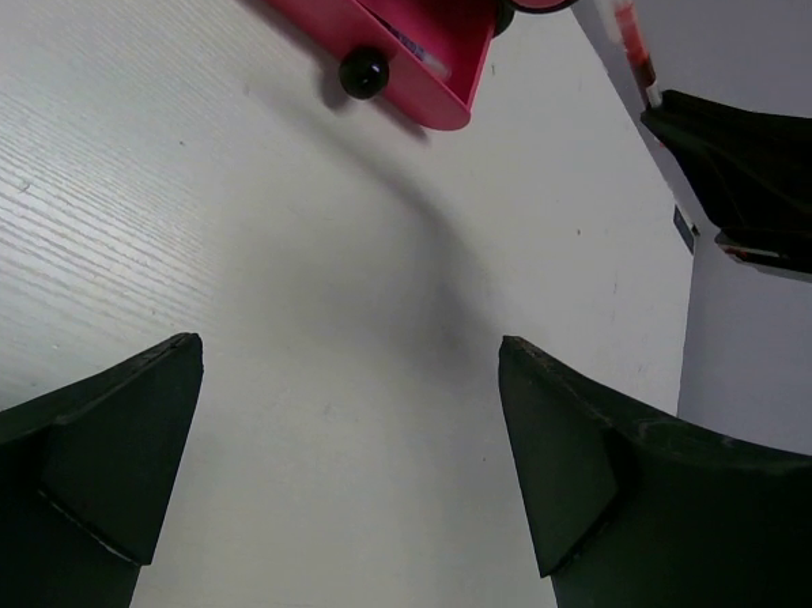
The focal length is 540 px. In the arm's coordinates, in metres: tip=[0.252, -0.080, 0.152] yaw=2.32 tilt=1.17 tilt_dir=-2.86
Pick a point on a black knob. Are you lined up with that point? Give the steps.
Black knob: pixel (363, 71)
Spot straight below the gripper: (135, 339)
Gap right in the picture ≈ 0.111 m
Gap up in the picture ≈ 0.156 m
Picture right, in the arm's axes = (cos(yaw), sin(yaw)) = (cos(2.32), sin(2.32)) = (-0.681, 0.732)
Picture up, in the arm's axes = (-sin(yaw), cos(yaw)) = (-0.732, -0.681)
Move = gap right × picture right + gap up × picture up = 0.111 × (-0.681, 0.732) + 0.156 × (-0.732, -0.681) = (-0.190, -0.025) m
New position = tip + move = (0.252, -0.080) + (-0.190, -0.025) = (0.062, -0.105) m
Distance to move = √((-0.190)² + (-0.025)²) = 0.192 m
Lined up (within 0.02 m)? 0.192 ≥ 0.02, so no
